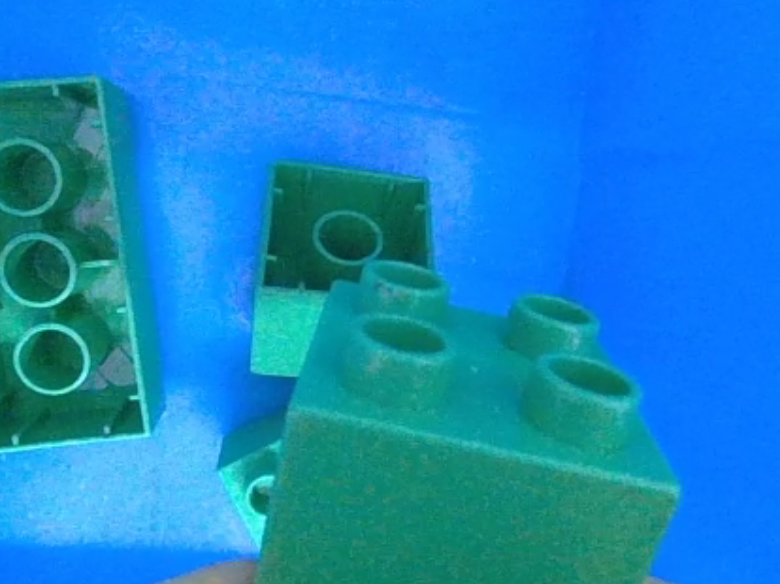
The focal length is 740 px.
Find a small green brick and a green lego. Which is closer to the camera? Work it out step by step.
Small green brick: at (334, 217), depth ≈ 14.0 cm
Green lego: at (471, 500), depth ≈ 5.9 cm
Comparison: 5.9 < 14.0
Answer: green lego
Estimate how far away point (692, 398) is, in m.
0.118
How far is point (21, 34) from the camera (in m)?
0.140
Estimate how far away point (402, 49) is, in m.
0.150
